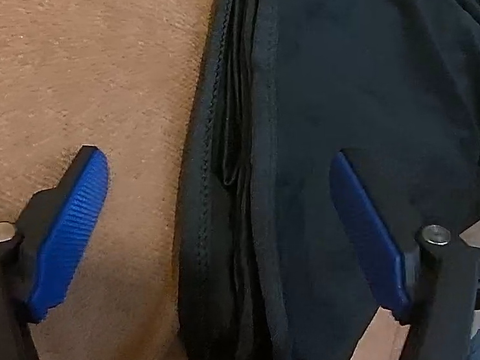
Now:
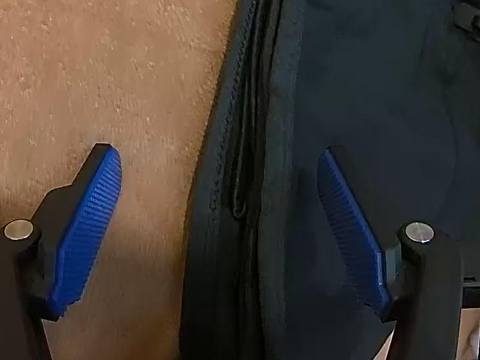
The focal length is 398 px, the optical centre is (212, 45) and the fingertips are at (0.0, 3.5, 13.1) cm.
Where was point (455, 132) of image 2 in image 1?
[429, 113]
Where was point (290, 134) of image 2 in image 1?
[273, 106]
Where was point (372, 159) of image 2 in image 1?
[352, 136]
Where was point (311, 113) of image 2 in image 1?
[290, 87]
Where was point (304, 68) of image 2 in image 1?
[281, 46]
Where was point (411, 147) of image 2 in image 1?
[388, 126]
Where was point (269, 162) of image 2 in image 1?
[255, 132]
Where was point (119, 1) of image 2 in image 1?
out of view
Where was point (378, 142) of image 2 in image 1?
[356, 120]
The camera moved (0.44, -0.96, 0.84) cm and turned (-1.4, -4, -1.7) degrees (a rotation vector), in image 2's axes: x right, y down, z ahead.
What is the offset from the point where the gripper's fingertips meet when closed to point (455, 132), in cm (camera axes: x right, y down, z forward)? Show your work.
In image 1: (429, 113)
Lens distortion: too large to triangulate
Estimated depth ≈ 18.4 cm
Right of the camera ≈ 13.3 cm
Down from the camera ≈ 4.7 cm
Offset = (right, down, depth) − fingertips = (13.3, 4.7, 18.4) − (0.0, 3.5, 13.1) = (13.3, 1.2, 5.3) cm
Is that point where the fingertips would close? no
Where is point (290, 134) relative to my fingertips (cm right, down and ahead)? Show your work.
In image 1: (273, 106)
Lens distortion: small
With the camera's turn undone = (273, 106) rotated by (1.4, 4, 1.7) degrees = (300, 99)
Shift in y = 99 − 134 = -35 px
Pixels from centre = 99 − 45 = 54 px
Depth = (focal length × move down − pixels from centre × move ahead) ÷ shift = (398 × (-0.96) − 54 × 0.84) ÷ (-35) = (-382.08 − 45.36) ÷ (-35) = -427.44 ÷ (-35) = 12.2 cm
Right of the camera = (x − centre x) × depth ÷ focal length = (290 − 212) × 12.2 ÷ 398 = 2.4 cm
Down from the camera = (y − centre y) × depth ÷ focal length = (134 − 45) × 12.2 ÷ 398 = 2.7 cm
Offset = (right, down, depth) − fingertips = (2.4, 2.7, 12.2) − (0.0, 3.5, 13.1) = (2.4, -0.8, -0.9) cm
Is that point where the fingertips would close? maybe
